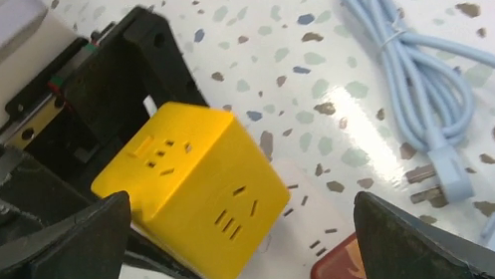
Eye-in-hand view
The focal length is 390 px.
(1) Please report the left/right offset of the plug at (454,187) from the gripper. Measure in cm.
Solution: From here, 12.8 centimetres right.
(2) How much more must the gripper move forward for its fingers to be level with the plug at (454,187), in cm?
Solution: Looks like 5.4 centimetres.
